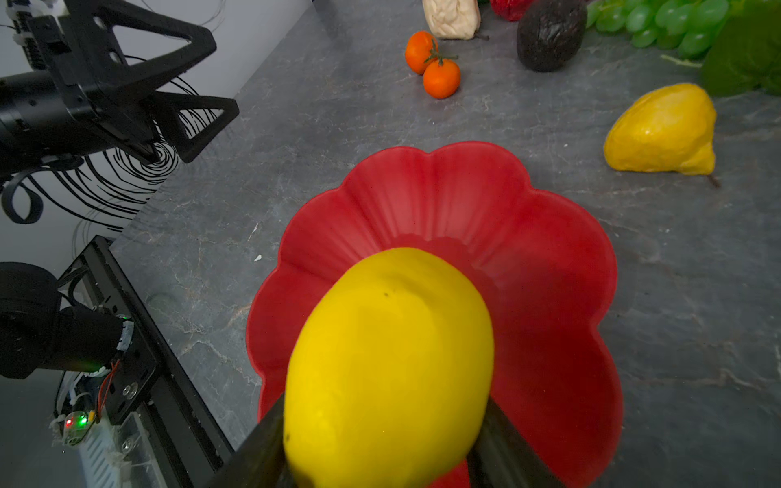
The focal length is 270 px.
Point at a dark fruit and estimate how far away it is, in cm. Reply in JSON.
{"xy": [551, 26], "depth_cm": 24.8}
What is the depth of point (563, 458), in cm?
12.5
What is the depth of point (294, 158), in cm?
39.8
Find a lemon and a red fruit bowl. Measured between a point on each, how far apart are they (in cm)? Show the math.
Lemon: pixel (391, 367), depth ≈ 6.5 cm
Red fruit bowl: pixel (454, 202), depth ≈ 23.4 cm
Difference in the image plane ≈ 8.4 cm
Depth difference = 23.4 - 6.5 = 16.9 cm
Distance = √(difference in the image plane² + depth difference²) = √(8.4² + 16.9²) = 18.9 cm
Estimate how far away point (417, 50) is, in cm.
33.5
